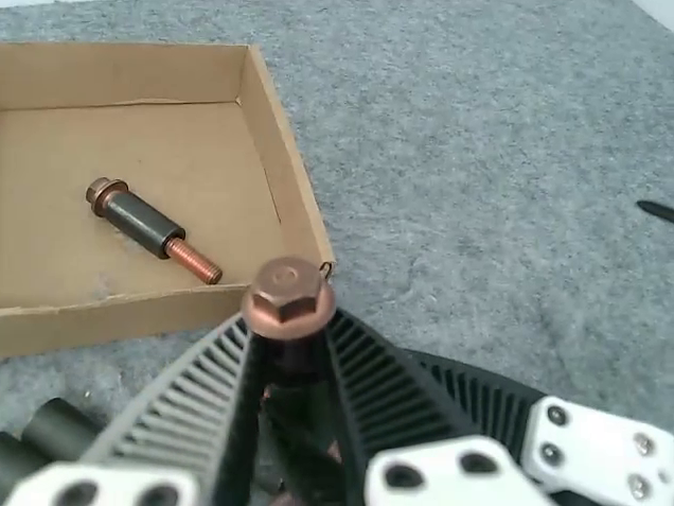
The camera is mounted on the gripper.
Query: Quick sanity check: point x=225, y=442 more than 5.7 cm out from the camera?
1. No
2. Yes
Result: 2
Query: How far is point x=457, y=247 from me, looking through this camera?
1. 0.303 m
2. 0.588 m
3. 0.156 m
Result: 1
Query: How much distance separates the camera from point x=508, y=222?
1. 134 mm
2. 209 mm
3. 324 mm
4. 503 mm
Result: 3
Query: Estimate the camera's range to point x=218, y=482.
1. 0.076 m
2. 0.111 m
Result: 1
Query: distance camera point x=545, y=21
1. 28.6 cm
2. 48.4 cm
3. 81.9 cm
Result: 2
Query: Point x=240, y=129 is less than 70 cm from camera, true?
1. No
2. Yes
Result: 2
